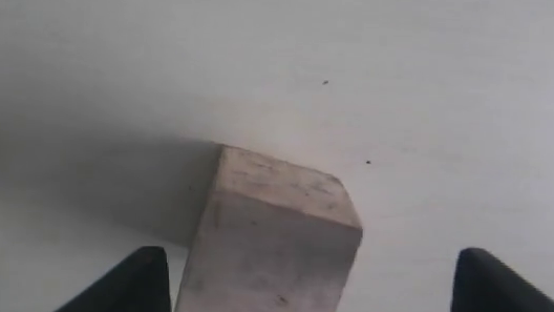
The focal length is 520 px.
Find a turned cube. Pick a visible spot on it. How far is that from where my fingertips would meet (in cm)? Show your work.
Where the fingertips would meet: pixel (307, 279), depth ≈ 12.0 cm
Turned cube: pixel (273, 251), depth ≈ 12.4 cm
Forward = object depth - fingertip depth = 12.4 - 12.0 = 0.4 cm
Right of the fingertips ≈ -0.8 cm
Down from the fingertips ≈ -0.6 cm
Distance = √(forward² + right² + down²) = √(0.4² + (-0.8)² + (-0.6)²) = 1.1 cm
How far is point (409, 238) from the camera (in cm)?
17.4
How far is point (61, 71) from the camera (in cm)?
14.6
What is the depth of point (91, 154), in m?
0.15
